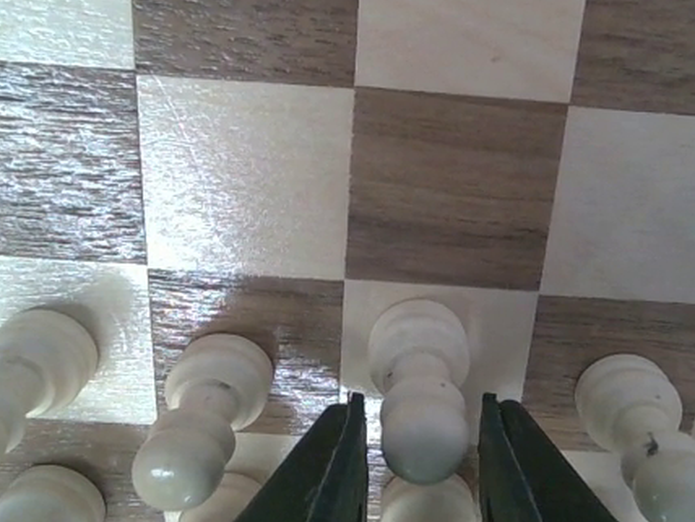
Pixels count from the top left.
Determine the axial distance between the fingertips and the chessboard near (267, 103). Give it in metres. 0.016
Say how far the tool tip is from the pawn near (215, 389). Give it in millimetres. 32
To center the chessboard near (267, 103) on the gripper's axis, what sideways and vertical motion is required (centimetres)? left 2.3 and up 4.6
